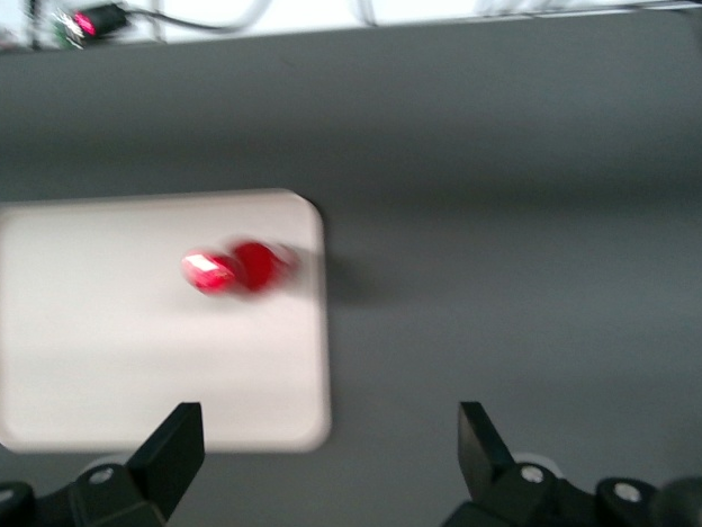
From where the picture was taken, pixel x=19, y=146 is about 18.8 in away.
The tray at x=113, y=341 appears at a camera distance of 18.7 in.
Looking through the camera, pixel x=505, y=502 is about 3.4 in away.
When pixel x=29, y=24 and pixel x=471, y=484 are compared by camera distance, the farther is pixel x=29, y=24.
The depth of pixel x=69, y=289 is 18.7 in.
